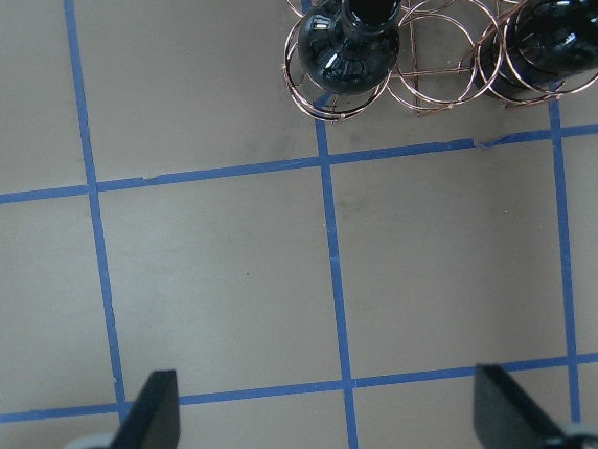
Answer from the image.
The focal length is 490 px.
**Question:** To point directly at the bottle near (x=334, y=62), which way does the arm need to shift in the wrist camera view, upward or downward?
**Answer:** up

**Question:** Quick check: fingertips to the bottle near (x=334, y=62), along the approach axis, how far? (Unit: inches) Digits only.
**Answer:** 6.9

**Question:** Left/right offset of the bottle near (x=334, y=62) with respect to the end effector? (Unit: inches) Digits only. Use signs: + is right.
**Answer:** +0.7

